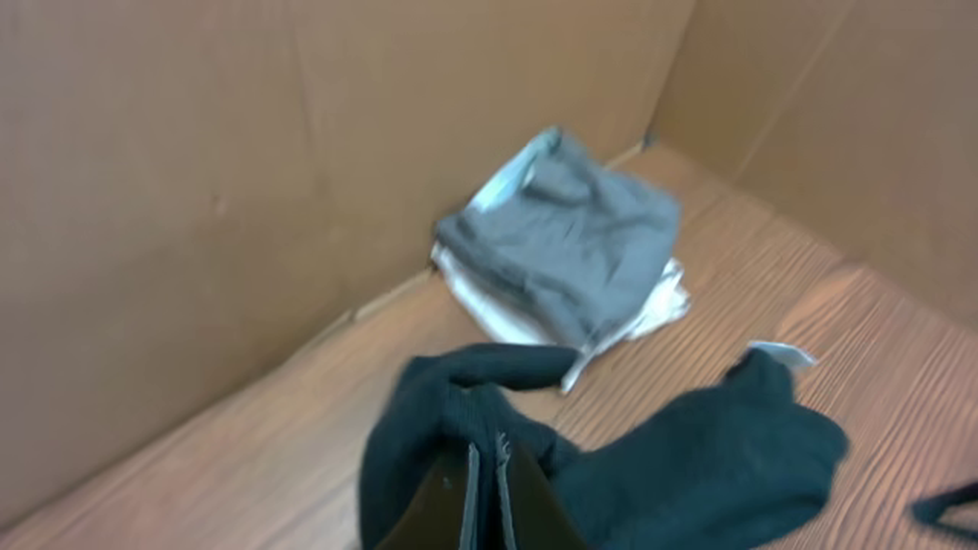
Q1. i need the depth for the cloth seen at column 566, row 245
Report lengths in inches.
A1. Estimated at 26 inches.

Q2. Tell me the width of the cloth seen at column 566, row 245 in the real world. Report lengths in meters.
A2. Best guess: 0.25 meters.

